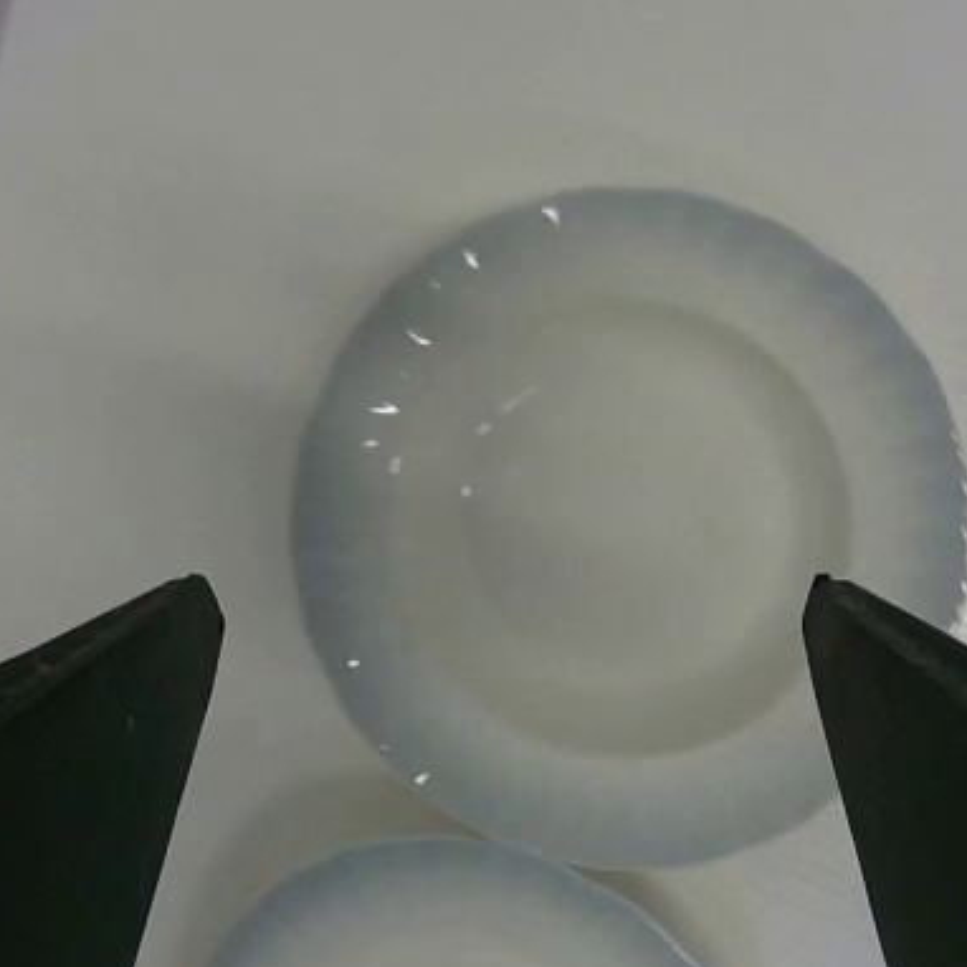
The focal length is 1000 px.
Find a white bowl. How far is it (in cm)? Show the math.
Location: (629, 413)
Edge pixels: (431, 799), (810, 246)
Apparent size = sqrt((810 - 431)^2 + (799 - 246)^2) = 670 px
Actual size: about 18.2 cm
Distance = focal length * actual size / apparent size = 1000 * 18.2 / 670 = 27.2 cm
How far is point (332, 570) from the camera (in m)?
0.29
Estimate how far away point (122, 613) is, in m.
0.13
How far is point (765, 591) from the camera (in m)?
0.28
